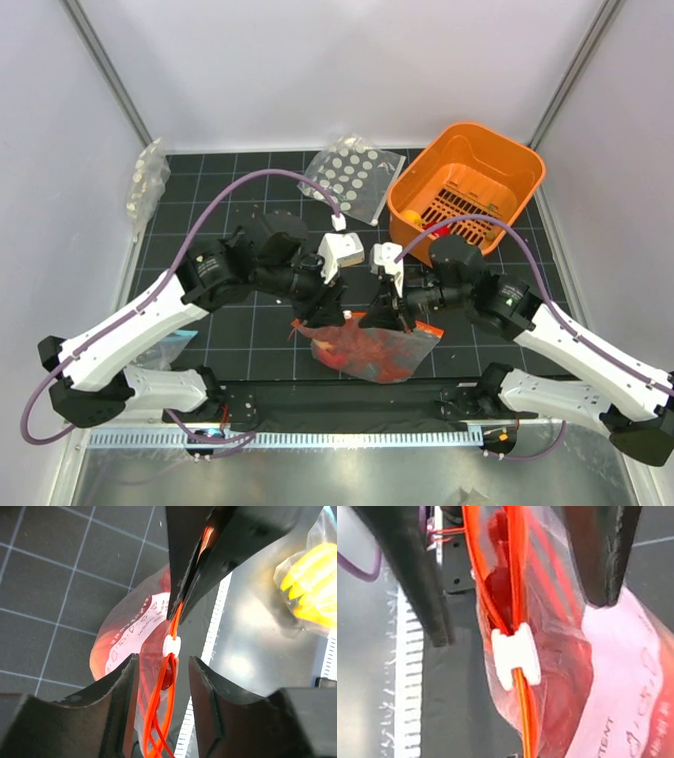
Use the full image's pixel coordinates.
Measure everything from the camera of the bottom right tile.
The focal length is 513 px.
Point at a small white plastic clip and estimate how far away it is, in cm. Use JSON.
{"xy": [515, 656], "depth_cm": 12.7}
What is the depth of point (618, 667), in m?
0.18
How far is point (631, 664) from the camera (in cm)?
18.5
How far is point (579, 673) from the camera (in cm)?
16.3
